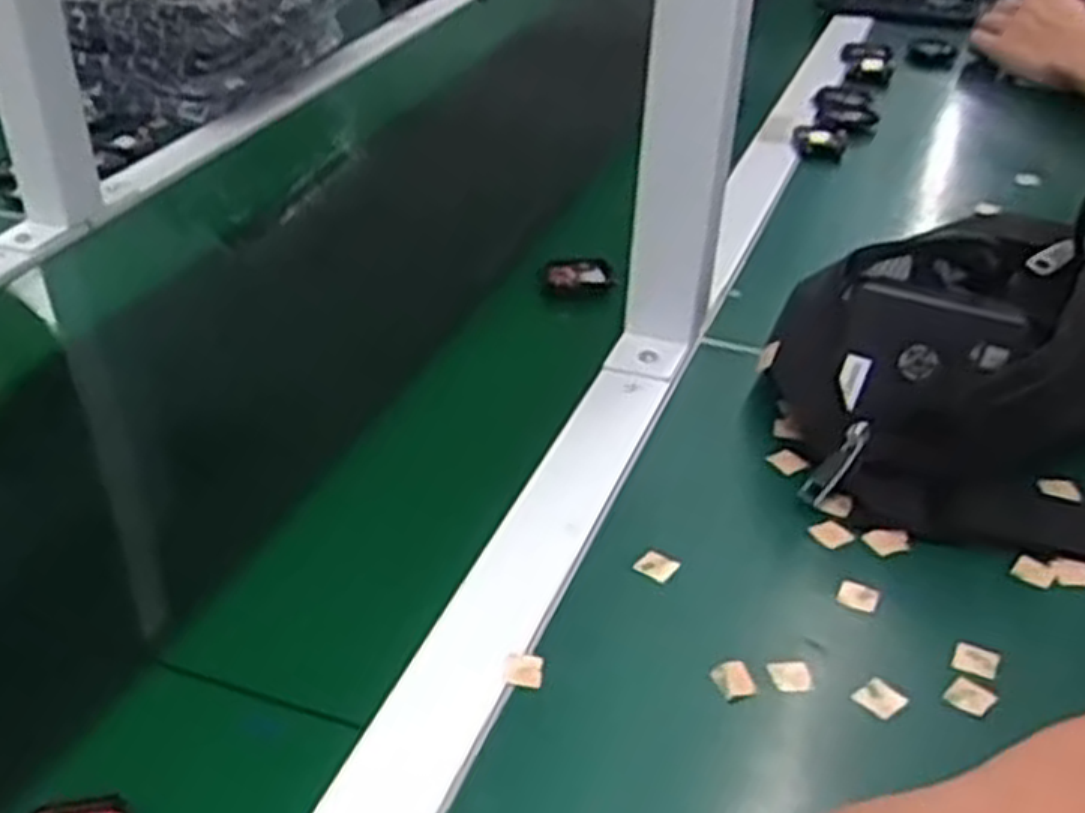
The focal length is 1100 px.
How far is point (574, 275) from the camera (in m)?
0.698
